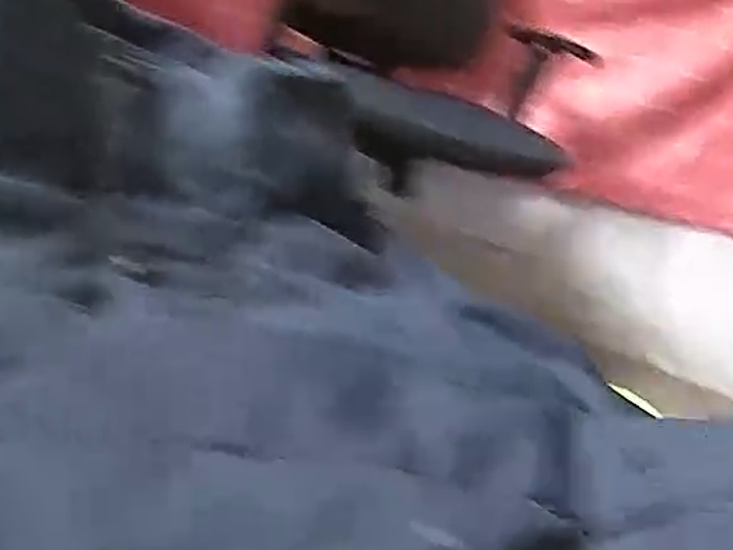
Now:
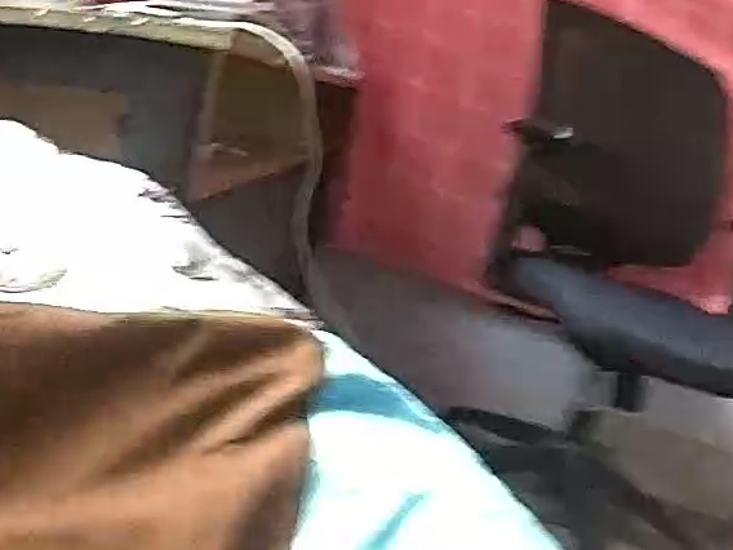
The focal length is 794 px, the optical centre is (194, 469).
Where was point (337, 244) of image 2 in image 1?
hidden
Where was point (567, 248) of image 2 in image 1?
[344, 55]
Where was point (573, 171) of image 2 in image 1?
out of view
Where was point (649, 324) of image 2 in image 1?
[423, 115]
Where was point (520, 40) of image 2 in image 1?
out of view
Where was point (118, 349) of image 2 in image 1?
out of view
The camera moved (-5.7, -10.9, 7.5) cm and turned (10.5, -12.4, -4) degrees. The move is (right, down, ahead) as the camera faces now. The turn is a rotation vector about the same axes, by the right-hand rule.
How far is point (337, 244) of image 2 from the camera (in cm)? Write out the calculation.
In image 1: hidden, so can't triangulate
Depth by eye ≈ 154.3 cm
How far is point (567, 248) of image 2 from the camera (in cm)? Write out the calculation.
In image 1: (344, 55)
Lens distortion: too large to triangulate
Depth by eye ≈ 133.6 cm
